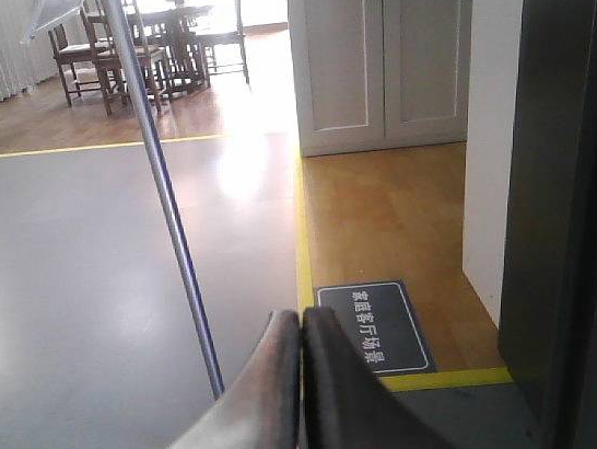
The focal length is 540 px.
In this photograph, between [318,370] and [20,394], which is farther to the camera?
[20,394]

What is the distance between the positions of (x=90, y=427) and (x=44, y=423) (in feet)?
0.442

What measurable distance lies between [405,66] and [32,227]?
2.001 metres

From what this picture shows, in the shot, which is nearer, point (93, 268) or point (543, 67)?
point (543, 67)

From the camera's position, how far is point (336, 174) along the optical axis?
8.845 feet

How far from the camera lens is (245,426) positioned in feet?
0.239

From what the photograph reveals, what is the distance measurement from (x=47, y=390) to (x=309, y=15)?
2029mm

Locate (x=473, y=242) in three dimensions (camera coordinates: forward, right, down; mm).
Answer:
(1664, 542, 55)

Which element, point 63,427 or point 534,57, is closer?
point 534,57

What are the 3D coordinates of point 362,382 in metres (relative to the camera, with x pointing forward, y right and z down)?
(0.085, 0.010, 0.025)

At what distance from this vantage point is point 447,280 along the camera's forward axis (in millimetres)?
1778

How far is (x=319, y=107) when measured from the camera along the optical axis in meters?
2.882

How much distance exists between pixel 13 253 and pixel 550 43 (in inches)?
86.52

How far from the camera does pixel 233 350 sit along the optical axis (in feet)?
5.217

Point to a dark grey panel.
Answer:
[574,191]

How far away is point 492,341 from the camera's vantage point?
4.911ft

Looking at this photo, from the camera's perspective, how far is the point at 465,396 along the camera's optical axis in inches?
52.68

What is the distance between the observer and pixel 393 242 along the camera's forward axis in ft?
6.699
